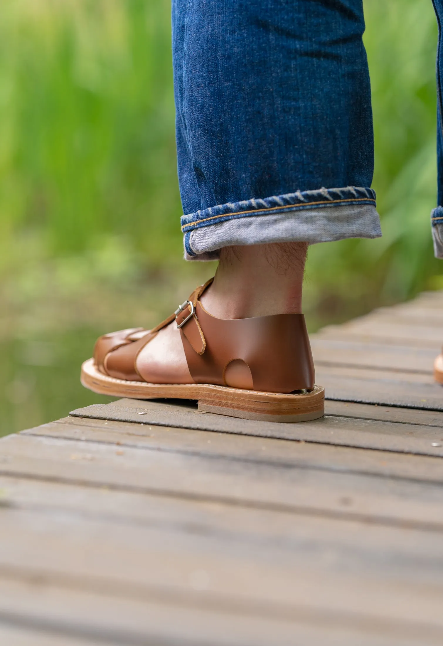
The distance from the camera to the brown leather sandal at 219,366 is 48 inches.
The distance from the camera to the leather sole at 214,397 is 48 inches.
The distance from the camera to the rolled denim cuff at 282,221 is 44 inches.
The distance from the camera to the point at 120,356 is 52 inches.
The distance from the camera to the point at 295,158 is 44 inches.
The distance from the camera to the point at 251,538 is 36 inches.
